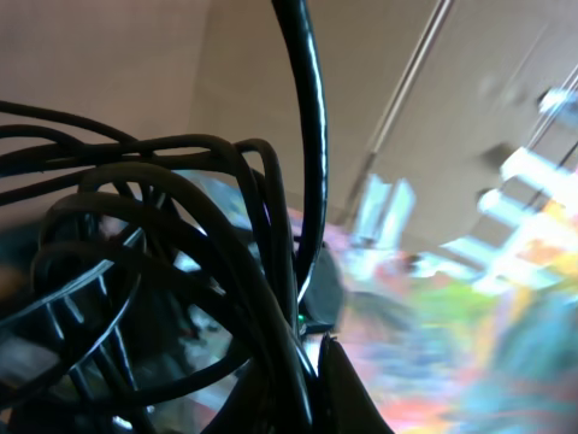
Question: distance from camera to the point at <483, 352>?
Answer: 1197 mm

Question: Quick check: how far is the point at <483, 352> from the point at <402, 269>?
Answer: 424 mm

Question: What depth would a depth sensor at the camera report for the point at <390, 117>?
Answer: 859 mm

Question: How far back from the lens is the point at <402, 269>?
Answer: 1078 mm

